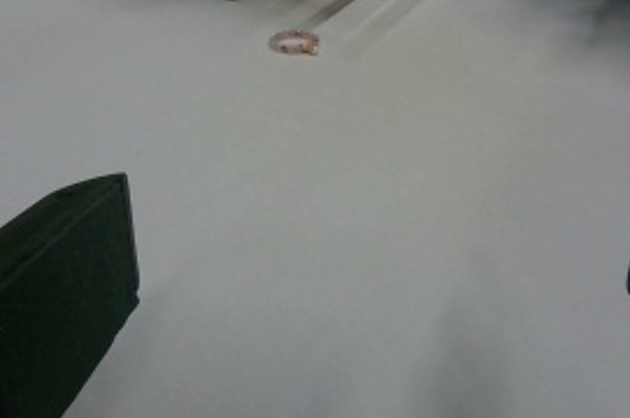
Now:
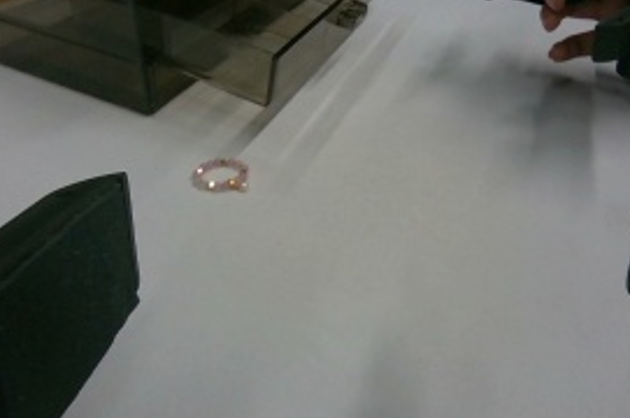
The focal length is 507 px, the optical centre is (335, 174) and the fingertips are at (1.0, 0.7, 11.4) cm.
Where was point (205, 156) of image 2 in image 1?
[281, 28]
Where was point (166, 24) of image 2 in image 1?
out of view
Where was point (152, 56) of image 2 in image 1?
out of view
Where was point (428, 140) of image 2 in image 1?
[489, 30]
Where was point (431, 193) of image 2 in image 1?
[487, 68]
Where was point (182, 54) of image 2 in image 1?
out of view
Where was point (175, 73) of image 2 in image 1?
out of view
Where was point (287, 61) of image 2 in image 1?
out of view
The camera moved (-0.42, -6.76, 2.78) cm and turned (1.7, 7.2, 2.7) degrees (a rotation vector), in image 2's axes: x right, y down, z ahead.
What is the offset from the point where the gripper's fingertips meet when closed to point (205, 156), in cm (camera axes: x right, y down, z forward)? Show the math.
In image 1: (281, 28)
Lens distortion: small
Corrected for the turn = (281, 28) rotated by (-1.7, -7.2, -2.7) degrees = (209, 45)
Parallax in y = 45 - 156 = -111 px
Pixels from centre = 45 - 174 = -129 px
Depth = (focal length · move down - pixels from centre · move ahead) / parallax = (507 · (-6.76) - (-129) · 2.78) / (-111) = (-3427.32 - (-358.62)) / (-111) = -3068.7 / (-111) = 27.6 cm
Right of the camera = (x - centre x) · depth / focal length = (205 - 335) · 27.6 / 507 = -7.1 cm
Down from the camera = (y - centre y) · depth / focal length = (156 - 174) · 27.6 / 507 = -1.0 cm
Offset = (right, down, depth) - fingertips = (-7.1, -1.0, 27.6) - (1.0, 0.7, 11.4) = (-8.1, -1.7, 16.2) cm
Between the fingers? no
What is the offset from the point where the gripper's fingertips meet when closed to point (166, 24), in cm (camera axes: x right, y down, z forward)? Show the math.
In image 1: out of view, so can't triangulate
Depth by eye ≈ 26.7 cm
Right of the camera = (x - centre x) · depth / focal length = (166 - 335) · 26.7 / 507 = -8.9 cm
Down from the camera = (y - centre y) · depth / focal length = (24 - 174) · 26.7 / 507 = -7.9 cm
Offset = (right, down, depth) - fingertips = (-8.9, -7.9, 26.7) - (1.0, 0.7, 11.4) = (-9.9, -8.6, 15.3) cm
Between the fingers? no
